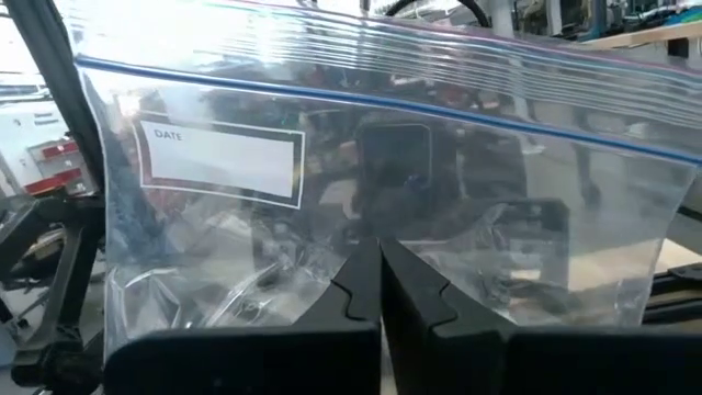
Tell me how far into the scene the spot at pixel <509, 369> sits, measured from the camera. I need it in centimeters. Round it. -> Approx. 4 centimeters
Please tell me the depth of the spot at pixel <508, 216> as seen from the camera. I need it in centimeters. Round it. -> Approx. 18 centimeters
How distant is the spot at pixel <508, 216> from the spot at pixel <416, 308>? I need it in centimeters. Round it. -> Approx. 13 centimeters
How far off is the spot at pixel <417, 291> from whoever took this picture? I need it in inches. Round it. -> Approx. 3 inches
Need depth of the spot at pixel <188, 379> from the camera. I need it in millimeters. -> Approx. 36 millimeters
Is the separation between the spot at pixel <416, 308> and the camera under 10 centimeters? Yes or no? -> Yes
